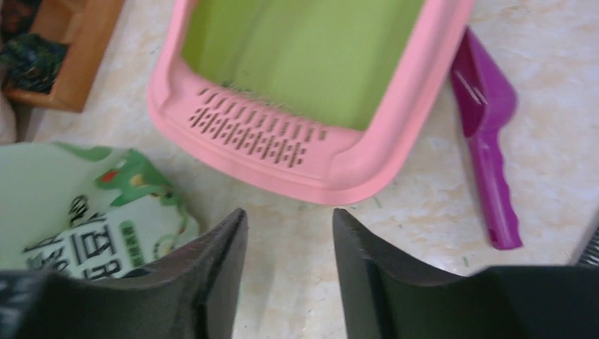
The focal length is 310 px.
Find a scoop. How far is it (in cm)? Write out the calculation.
Position in the image: (483, 90)
Edges: (469, 30), (521, 245)
Span in pixels = √((521 - 469)² + (245 - 30)²) = 221 px
Physical span ≈ 22.2 cm
Depth = focal length × physical span / span in pixels = 310 × 22.2 / 221 = 31.1 cm
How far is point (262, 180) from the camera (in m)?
0.275
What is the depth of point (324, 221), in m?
0.344
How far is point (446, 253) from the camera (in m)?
0.310
